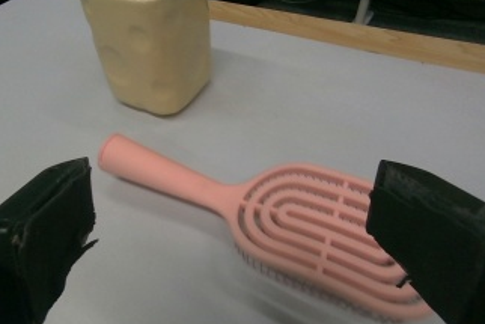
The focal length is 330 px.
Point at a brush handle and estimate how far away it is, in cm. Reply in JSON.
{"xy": [127, 160], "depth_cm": 23.2}
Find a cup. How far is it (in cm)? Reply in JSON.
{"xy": [145, 11], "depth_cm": 22.6}
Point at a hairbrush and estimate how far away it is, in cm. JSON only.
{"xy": [294, 213], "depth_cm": 19.3}
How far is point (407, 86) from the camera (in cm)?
30.6
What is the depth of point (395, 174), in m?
0.08
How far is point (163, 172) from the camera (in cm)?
22.6
